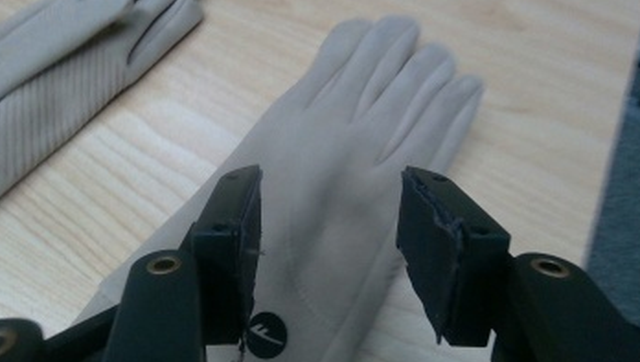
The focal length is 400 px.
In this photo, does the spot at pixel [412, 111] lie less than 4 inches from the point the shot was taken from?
No.
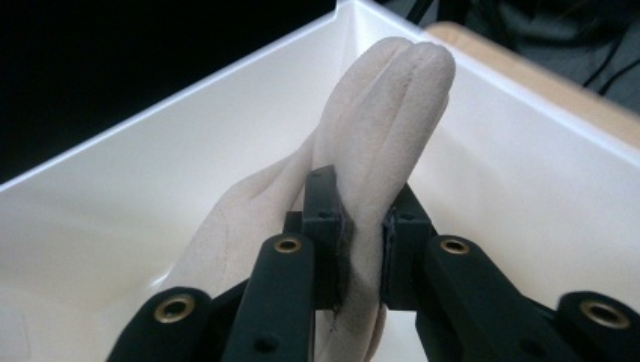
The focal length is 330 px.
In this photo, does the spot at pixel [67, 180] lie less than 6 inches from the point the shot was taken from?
No.
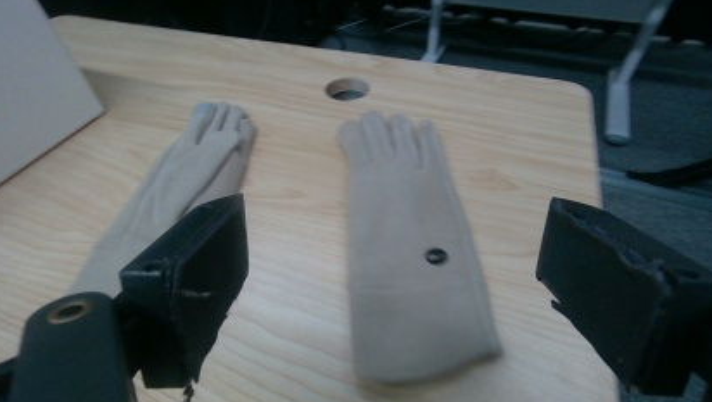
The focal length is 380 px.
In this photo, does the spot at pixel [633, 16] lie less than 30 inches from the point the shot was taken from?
No.
